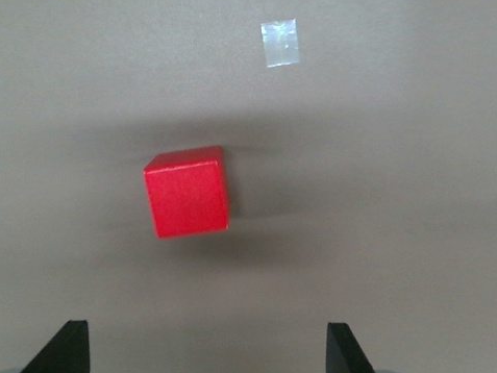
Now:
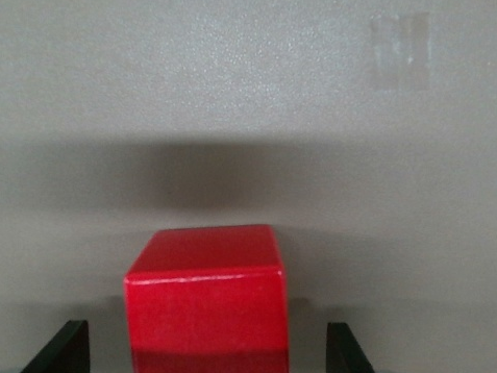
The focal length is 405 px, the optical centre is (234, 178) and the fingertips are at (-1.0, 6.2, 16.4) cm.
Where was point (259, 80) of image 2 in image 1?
[204, 65]
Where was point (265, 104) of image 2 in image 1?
[209, 78]
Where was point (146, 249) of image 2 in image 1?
[153, 160]
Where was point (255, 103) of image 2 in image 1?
[203, 78]
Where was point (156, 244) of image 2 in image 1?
[158, 157]
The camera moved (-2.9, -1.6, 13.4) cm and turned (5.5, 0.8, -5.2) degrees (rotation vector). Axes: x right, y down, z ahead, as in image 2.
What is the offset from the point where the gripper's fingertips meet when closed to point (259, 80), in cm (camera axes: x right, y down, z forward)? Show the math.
Same point in image 1: (204, 65)
Lens distortion: small
Corrected for the turn = (204, 65) rotated by (-5.5, -0.8, 5.2) degrees = (207, 103)
Shift in x = 207 - 259 = -52 px
Pixels from centre = 207 - 234 = -27 px
Depth = (focal length * move right - pixels from centre * move ahead) / shift = (405 * (-2.9) - (-27) * 13.4) / (-52) = (-1174.5 - (-361.8)) / (-52) = -812.7 / (-52) = 15.6 cm
Right of the camera = (x - centre x) * depth / focal length = (259 - 234) * 15.6 / 405 = 1.0 cm
Down from the camera = (y - centre y) * depth / focal length = (80 - 178) * 15.6 / 405 = -3.8 cm
From the fingertips = (right, down, depth) - fingertips = (1.0, -3.8, 15.6) - (-1.0, 6.2, 16.4) = (2.0, -10.0, -0.8) cm
Would closing now pinch that exact spot? no
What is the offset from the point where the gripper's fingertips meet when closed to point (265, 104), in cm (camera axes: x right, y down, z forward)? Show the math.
Same point in image 1: (209, 78)
Lens distortion: small
Corrected for the turn = (209, 78) rotated by (-5.5, -0.8, 5.2) degrees = (211, 116)
Shift in x = 211 - 265 = -54 px
Pixels from centre = 211 - 234 = -23 px
Depth = (focal length * move right - pixels from centre * move ahead) / shift = (405 * (-2.9) - (-23) * 13.4) / (-54) = (-1174.5 - (-308.2)) / (-54) = -866.3 / (-54) = 16.0 cm
Right of the camera = (x - centre x) * depth / focal length = (265 - 234) * 16.0 / 405 = 1.2 cm
Down from the camera = (y - centre y) * depth / focal length = (104 - 178) * 16.0 / 405 = -2.9 cm
From the fingertips = (right, down, depth) - fingertips = (1.2, -2.9, 16.0) - (-1.0, 6.2, 16.4) = (2.2, -9.1, -0.4) cm
Would closing now pinch that exact spot? no
